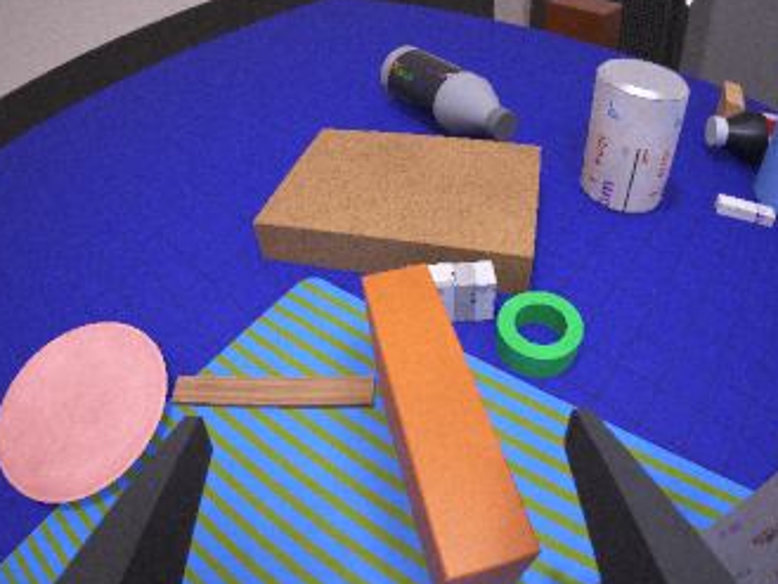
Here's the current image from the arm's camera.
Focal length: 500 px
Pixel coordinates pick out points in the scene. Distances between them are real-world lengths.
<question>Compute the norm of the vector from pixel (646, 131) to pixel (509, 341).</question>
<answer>19 cm</answer>
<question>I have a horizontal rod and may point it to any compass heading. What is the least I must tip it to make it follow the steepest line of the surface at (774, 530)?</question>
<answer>90 degrees</answer>
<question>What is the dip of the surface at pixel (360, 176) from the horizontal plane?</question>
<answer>0 degrees</answer>
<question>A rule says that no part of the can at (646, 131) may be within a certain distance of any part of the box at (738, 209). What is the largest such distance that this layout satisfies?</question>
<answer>6 cm</answer>
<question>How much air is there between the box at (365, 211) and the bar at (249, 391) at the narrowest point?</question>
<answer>8 cm</answer>
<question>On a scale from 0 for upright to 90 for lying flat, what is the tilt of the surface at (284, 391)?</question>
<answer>88 degrees</answer>
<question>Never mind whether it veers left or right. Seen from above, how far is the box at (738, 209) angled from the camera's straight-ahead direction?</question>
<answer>64 degrees</answer>
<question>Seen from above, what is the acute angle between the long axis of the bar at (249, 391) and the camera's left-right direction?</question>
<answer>1 degree</answer>
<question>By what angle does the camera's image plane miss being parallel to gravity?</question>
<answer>46 degrees</answer>
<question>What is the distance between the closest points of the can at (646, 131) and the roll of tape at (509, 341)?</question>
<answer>13 cm</answer>
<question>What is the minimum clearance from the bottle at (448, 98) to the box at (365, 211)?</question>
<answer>3 cm</answer>
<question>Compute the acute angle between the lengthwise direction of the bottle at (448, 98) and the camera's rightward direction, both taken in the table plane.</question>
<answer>59 degrees</answer>
